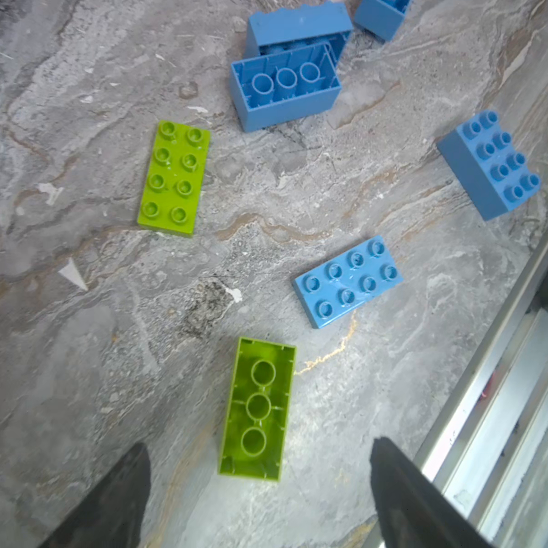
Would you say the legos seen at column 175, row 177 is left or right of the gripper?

left

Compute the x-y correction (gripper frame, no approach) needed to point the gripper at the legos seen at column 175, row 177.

left: 5.2 cm, up: 5.6 cm

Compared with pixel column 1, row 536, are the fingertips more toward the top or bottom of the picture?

top

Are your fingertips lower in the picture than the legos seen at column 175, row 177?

yes

